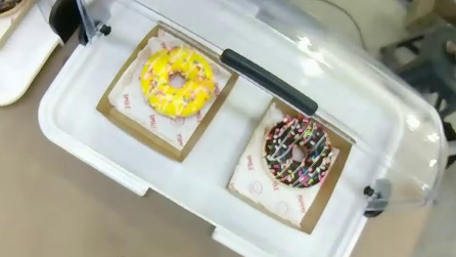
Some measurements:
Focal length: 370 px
The scene depth at the yellow donut @ (171, 100) is 452 mm.
The scene depth at the glazed chocolate donut @ (297, 145) is 474 mm.
To fit around the yellow donut @ (171, 100), the fingers should spread 92 mm.
